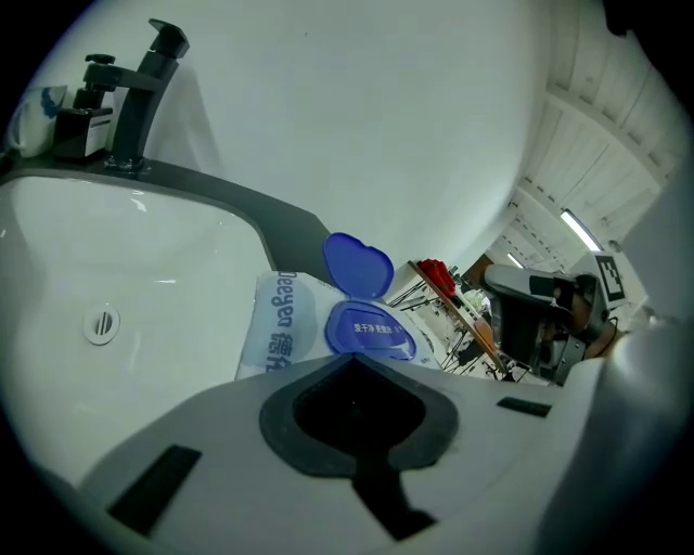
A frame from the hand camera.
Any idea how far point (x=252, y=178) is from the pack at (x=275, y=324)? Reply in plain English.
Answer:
~32 centimetres
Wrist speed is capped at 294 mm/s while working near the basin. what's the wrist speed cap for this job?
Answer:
294 mm/s
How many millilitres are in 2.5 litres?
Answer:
There are 2500 millilitres in 2.5 litres.
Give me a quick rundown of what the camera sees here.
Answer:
A fisheye view shows a white sink with a dark tap on the left and a soft pack with a blue lid beside it. A grey gripper part with black pads fills the bottom edge. On the right the view opens into a room with a white ceiling, strip lights and some equipment, plus something red in the background.
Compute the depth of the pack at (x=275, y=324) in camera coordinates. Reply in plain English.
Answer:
10 centimetres.
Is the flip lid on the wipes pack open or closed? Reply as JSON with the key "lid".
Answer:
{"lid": "open"}
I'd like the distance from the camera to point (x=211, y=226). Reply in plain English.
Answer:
Estimated at 18 centimetres.
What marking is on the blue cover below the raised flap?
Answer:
It has a line of white Chinese characters printed on it.
